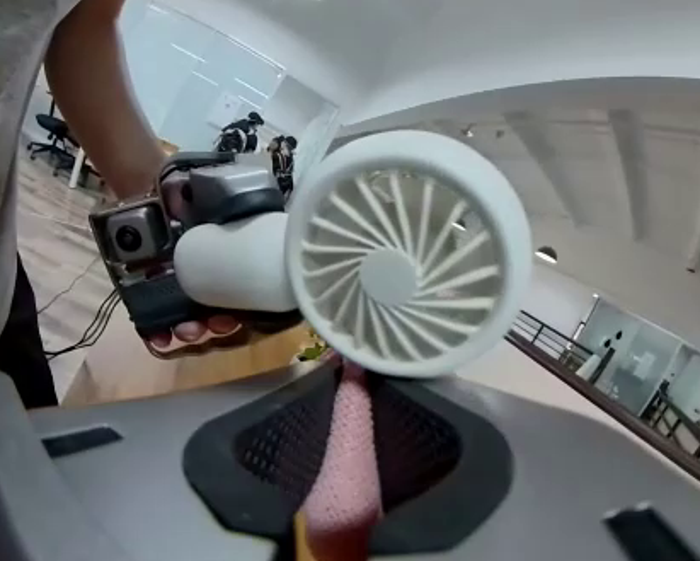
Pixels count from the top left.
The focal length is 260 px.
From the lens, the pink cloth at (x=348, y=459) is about 0.1 metres away.
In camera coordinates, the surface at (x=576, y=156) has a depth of 2.8 metres.
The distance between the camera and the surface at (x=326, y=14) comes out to 2.2 metres.
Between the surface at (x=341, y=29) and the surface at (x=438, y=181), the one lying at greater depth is the surface at (x=341, y=29).
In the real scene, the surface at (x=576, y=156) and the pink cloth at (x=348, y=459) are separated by 4.8 metres, point to point.
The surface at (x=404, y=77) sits 2.3 metres from the camera.
